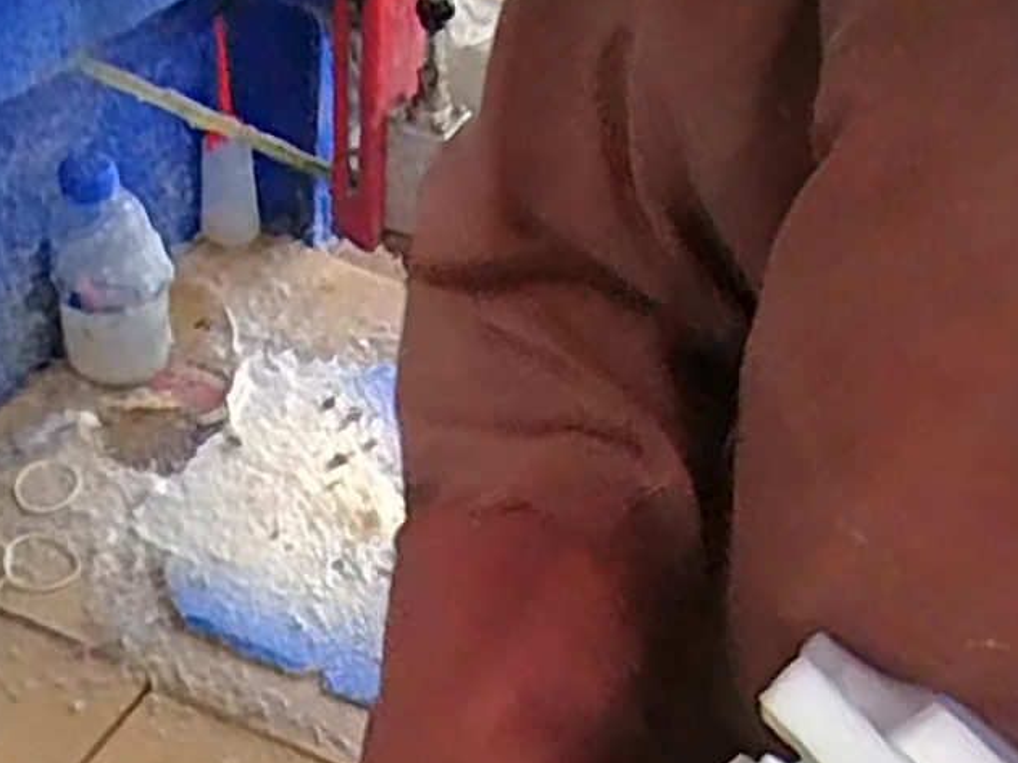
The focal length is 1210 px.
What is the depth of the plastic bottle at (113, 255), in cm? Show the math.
Endpoints: (104, 154), (104, 387)
Physical size ≈ 17.8 cm
Size in the image = 387 - 154 = 233 px
Distance = focal length * physical size / size in the image = 1210 * 17.8 / 233 = 92.4 cm
